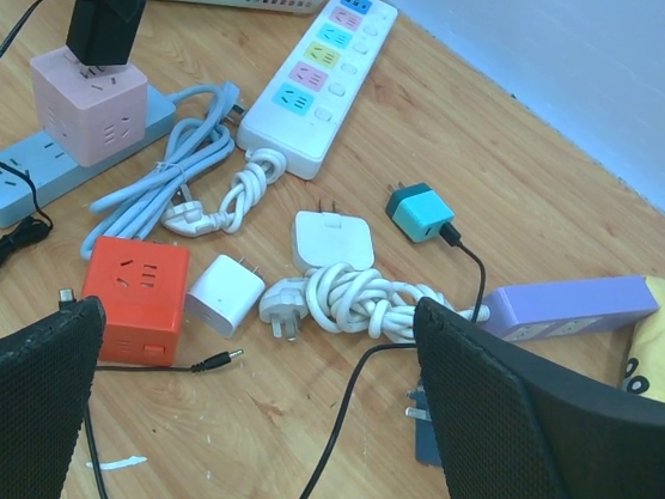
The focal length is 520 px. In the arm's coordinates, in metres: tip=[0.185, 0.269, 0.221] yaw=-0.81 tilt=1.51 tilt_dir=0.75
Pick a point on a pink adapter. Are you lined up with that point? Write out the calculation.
Pink adapter: pixel (90, 96)
Where the gripper would land if lowered vertically: (185, 474)
Gap right in the image ~ -0.098 m
Gap up in the image ~ 0.210 m
Image right, in the arm's axes = (cos(yaw), sin(yaw)) = (cos(-0.81), sin(-0.81)) = (0.689, -0.724)
Image up, in the arm's axes = (-sin(yaw), cos(yaw)) = (0.724, 0.689)
Move = gap right * image right + gap up * image up = -0.098 * (0.689, -0.724) + 0.210 * (0.724, 0.689) = (0.085, 0.216) m
Target = tip + move = (0.185, 0.269) + (0.085, 0.216) = (0.270, 0.485) m
Length of the move = sqrt(0.085**2 + 0.216**2) = 0.232 m
Lined up (within 0.02 m)? 0.232 >= 0.02, so no
